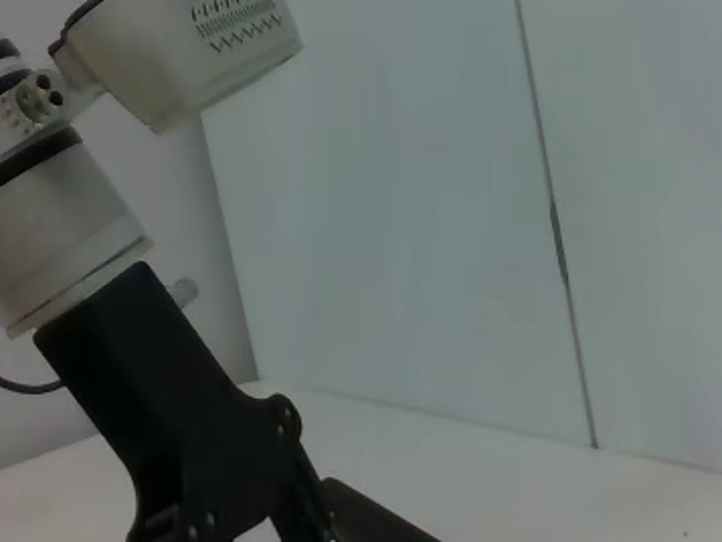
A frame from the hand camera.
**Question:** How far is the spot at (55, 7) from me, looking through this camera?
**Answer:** Depth: 1.026 m.

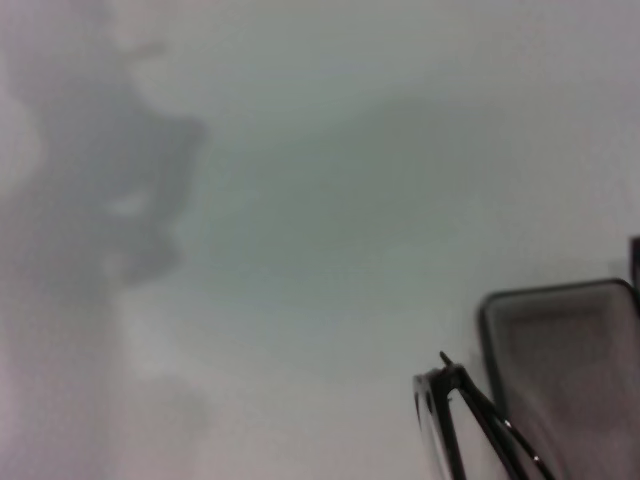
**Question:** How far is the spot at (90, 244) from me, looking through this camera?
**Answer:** Depth: 0.291 m.

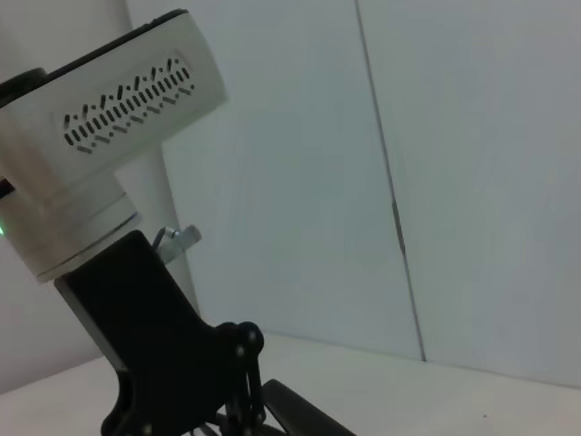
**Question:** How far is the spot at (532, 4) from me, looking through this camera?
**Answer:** Depth: 0.567 m.

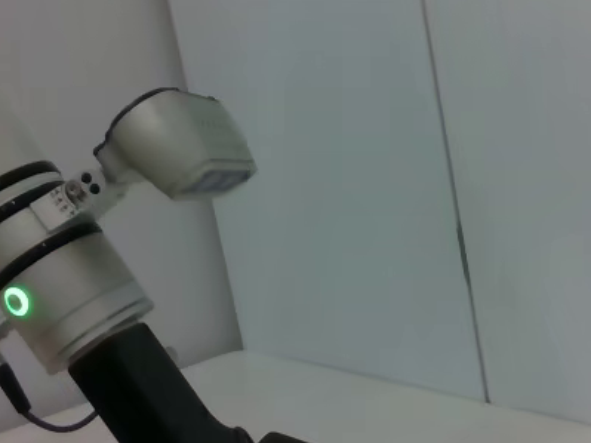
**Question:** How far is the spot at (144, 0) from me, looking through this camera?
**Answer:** Depth: 1.081 m.

